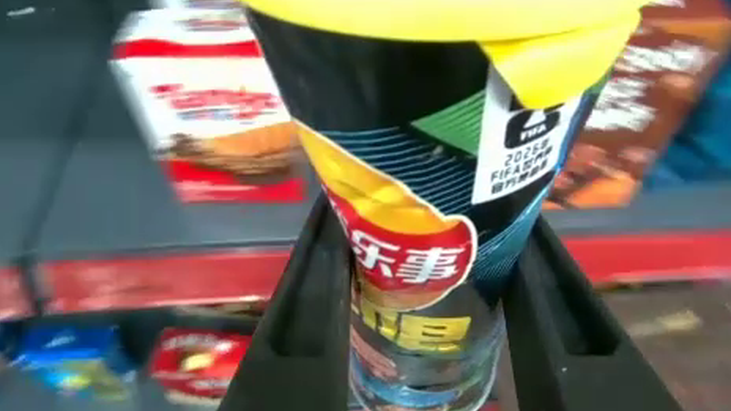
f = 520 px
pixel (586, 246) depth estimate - 40 centimeters
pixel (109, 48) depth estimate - 52 centimeters
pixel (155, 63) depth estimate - 30 centimeters
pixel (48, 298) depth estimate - 39 centimeters
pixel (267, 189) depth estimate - 38 centimeters
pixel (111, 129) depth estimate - 46 centimeters
